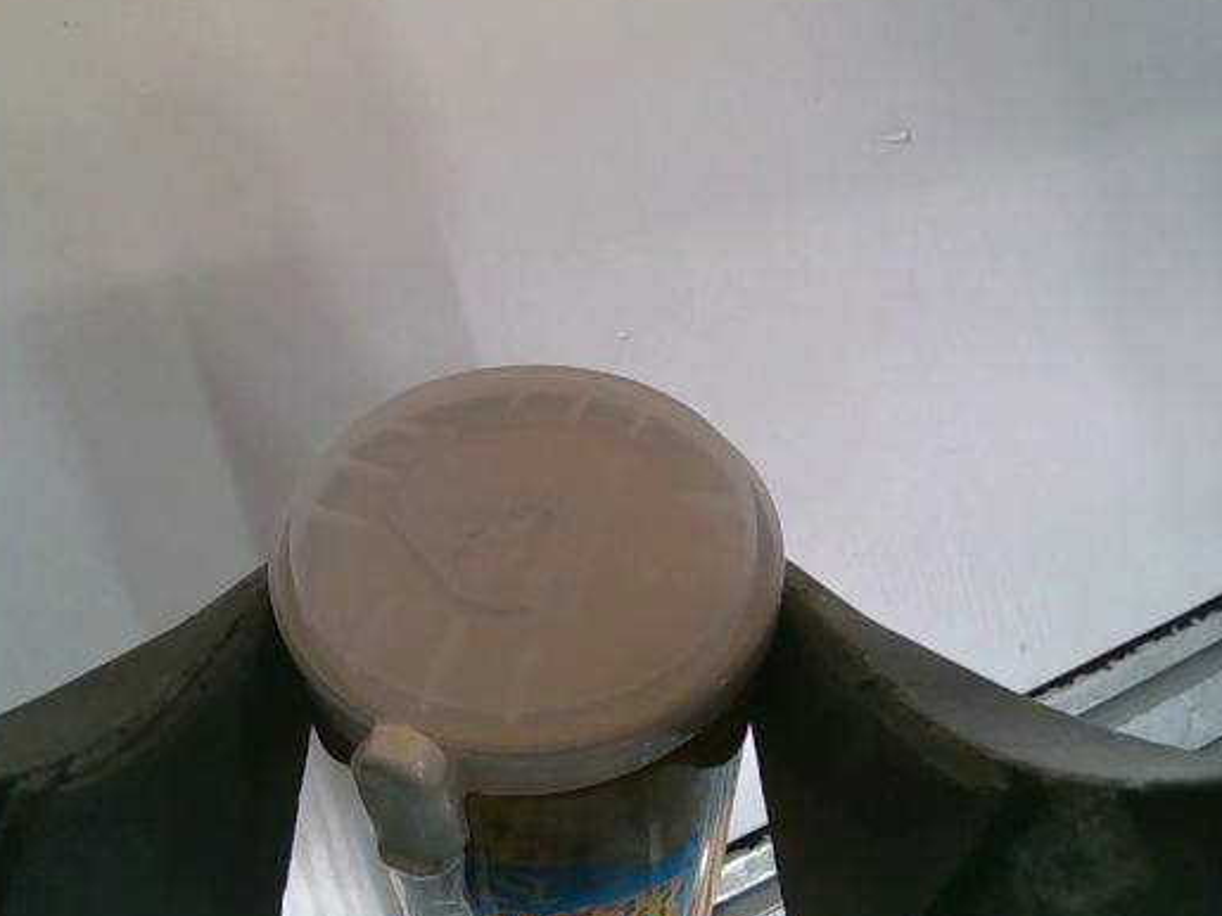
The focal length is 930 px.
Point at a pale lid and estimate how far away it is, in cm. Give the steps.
Pixel: (525, 570)
Opposite edges: (302, 488), (756, 663)
Span in the image = √((756 − 302)² + (663 − 488)²) = 487 px
Physical span ≈ 6.1 cm
Distance = focal length × physical span ÷ span in the image = 930 × 6.1 ÷ 487 = 11.6 cm
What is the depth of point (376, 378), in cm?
23.5
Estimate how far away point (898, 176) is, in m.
0.287
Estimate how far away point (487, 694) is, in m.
0.100
